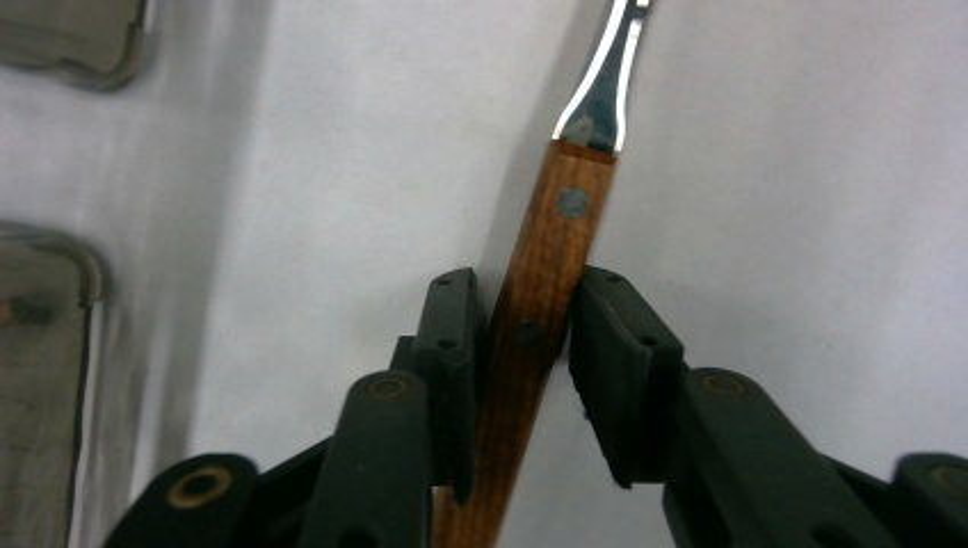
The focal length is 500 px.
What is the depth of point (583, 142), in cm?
9.7
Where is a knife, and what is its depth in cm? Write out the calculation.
Pixel: (528, 320)
Endpoints: (509, 262), (576, 284)
Size in the image = √((576 − 509)² + (284 − 262)²) = 71 px
Physical size ≈ 1.3 cm
Depth = focal length × physical size ÷ size in the image = 500 × 1.3 ÷ 71 = 9.2 cm
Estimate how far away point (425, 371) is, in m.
0.069
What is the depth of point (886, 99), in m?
0.102
